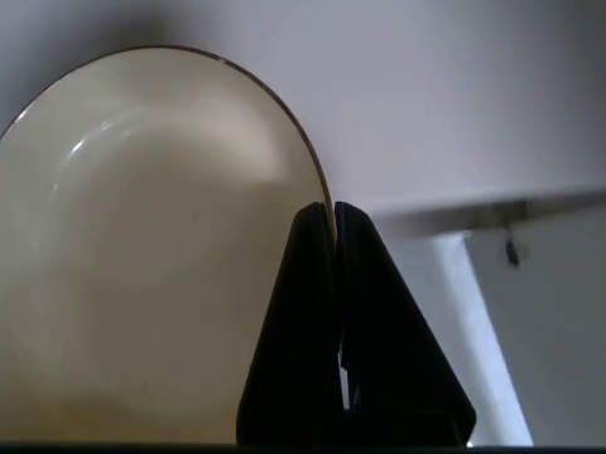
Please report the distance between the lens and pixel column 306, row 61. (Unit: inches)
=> 8.1
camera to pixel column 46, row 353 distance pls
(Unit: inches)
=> 5.7
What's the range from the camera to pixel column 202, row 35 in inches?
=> 8.2
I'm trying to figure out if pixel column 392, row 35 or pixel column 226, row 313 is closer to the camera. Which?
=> pixel column 226, row 313
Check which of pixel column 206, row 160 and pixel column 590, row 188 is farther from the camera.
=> pixel column 590, row 188
